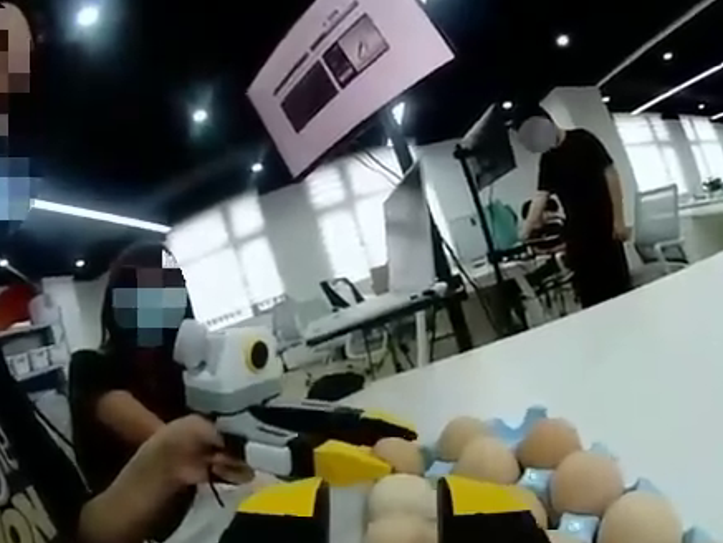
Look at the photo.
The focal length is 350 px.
Pixel (586, 419) lies at roughly 24 centimeters from the camera.
From the camera's viewpoint, the closer of pixel (560, 111) and pixel (194, 240) is pixel (560, 111).
From where the picture was taken, pixel (111, 235) is about 390 centimeters away.
The camera sees pixel (573, 120) at a depth of 331 centimeters.
The distance between the lens and pixel (480, 368) is 47 centimeters.
In camera coordinates, pixel (384, 151) has a depth of 445 centimeters.
